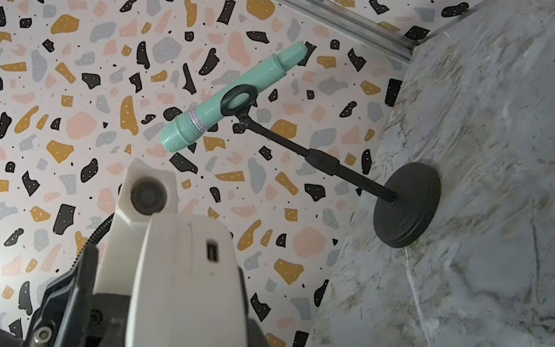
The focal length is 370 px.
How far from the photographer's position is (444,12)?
71.0cm

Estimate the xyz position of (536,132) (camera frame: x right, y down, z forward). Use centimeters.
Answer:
(24.4, -4.2, 43.5)

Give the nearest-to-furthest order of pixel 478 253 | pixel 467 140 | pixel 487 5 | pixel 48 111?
1. pixel 478 253
2. pixel 467 140
3. pixel 487 5
4. pixel 48 111

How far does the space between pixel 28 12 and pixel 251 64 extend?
49.3 centimetres

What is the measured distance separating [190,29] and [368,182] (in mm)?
455

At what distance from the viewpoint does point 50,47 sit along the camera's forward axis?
2.185 feet

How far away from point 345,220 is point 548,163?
1.335 feet

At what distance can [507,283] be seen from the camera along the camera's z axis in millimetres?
396

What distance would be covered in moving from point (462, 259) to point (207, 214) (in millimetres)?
424

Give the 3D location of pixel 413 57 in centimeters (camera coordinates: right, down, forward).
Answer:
(24.3, -20.8, 75.7)

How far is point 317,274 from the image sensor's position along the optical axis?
2.517ft

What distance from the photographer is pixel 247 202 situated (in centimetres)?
74.6

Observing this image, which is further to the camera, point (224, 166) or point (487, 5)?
point (224, 166)

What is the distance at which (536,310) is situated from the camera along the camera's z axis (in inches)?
14.37

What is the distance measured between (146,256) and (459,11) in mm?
745

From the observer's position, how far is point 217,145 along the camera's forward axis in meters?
0.739

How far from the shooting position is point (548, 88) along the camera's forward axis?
0.445 meters

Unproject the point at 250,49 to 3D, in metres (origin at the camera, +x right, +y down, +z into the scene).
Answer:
(-0.058, -0.245, 0.763)

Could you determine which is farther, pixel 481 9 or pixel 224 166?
pixel 224 166

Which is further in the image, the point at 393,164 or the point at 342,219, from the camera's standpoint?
the point at 342,219

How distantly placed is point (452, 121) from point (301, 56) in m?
0.228

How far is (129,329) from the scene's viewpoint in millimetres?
80

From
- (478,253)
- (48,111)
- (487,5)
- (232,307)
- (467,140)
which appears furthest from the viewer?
(48,111)
